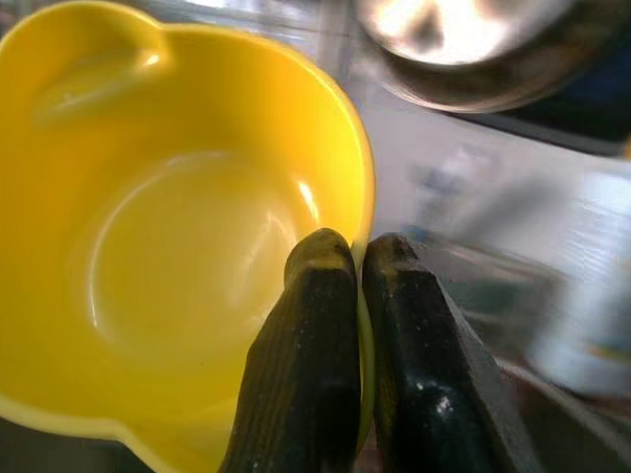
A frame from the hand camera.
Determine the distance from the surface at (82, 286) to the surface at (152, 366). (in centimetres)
3.8 centimeters
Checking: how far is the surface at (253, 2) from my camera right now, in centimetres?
53.1 centimeters
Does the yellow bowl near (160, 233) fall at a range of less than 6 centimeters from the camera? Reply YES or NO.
NO
